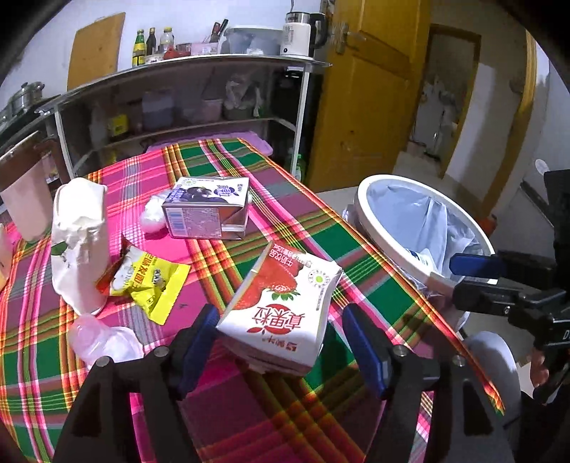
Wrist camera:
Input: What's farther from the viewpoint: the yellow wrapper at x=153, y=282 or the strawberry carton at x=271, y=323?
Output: The yellow wrapper is further.
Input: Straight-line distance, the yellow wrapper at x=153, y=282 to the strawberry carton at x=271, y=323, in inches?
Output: Looks like 3.4 in.
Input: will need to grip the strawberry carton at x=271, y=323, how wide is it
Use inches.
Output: I'd estimate 2.0 in.
